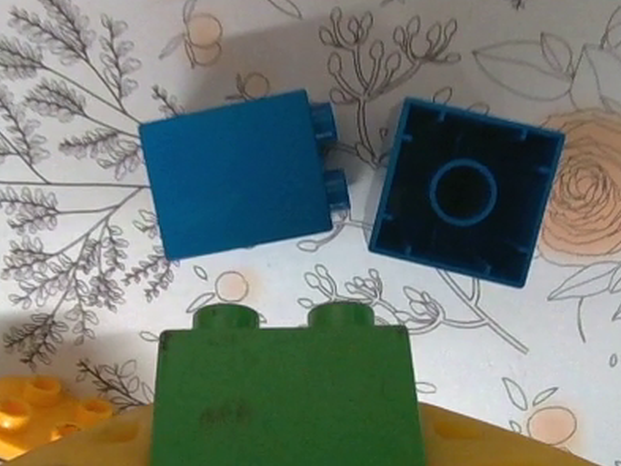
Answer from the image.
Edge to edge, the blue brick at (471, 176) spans 3 cm.
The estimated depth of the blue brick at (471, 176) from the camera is 13 cm.
